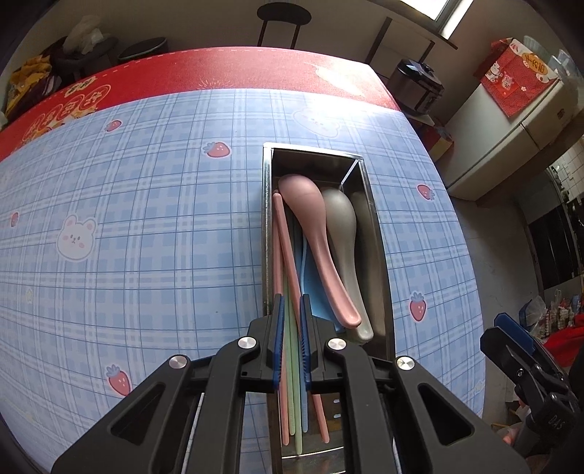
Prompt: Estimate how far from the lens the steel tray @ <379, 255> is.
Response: 166 mm

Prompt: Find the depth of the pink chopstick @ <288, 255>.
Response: 172 mm

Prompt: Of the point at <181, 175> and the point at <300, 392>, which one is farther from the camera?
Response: the point at <181, 175>

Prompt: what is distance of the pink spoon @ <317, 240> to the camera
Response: 180 mm

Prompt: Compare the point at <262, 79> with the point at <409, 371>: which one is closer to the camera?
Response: the point at <409, 371>

